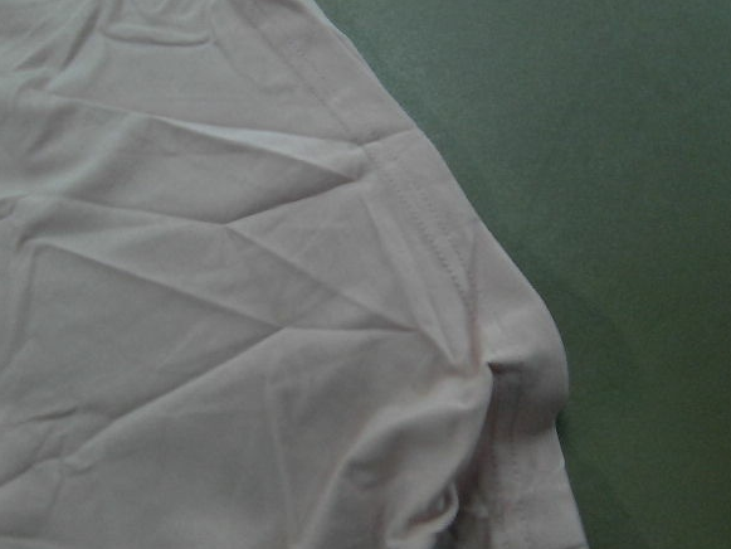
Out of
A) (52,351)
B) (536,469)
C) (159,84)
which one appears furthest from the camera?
(159,84)

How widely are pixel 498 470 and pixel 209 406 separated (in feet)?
0.282

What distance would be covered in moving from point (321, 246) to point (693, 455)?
4.82 inches

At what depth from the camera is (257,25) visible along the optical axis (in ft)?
0.731

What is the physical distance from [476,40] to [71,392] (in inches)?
7.22

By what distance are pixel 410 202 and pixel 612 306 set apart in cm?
6.9

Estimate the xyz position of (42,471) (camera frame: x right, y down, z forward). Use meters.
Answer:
(-0.097, 0.059, 0.172)

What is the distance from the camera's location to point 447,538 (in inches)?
6.08

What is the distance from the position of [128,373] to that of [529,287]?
0.126m

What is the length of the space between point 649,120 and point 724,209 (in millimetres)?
38

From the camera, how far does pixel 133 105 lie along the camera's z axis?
214 millimetres

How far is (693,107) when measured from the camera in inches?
7.73

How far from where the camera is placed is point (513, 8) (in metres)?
0.218

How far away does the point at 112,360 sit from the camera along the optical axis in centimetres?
18.2

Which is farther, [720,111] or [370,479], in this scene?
[720,111]

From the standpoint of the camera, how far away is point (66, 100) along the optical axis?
0.715ft

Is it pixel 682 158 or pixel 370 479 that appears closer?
pixel 370 479

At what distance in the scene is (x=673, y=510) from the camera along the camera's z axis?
153mm

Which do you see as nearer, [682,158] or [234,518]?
[234,518]

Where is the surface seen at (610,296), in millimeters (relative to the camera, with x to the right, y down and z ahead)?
(74, 7, 176)

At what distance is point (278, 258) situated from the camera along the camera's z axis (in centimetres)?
18.8

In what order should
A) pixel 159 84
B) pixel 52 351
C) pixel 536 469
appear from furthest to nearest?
pixel 159 84 → pixel 52 351 → pixel 536 469

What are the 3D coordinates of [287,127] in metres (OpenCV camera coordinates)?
(-0.028, -0.052, 0.205)
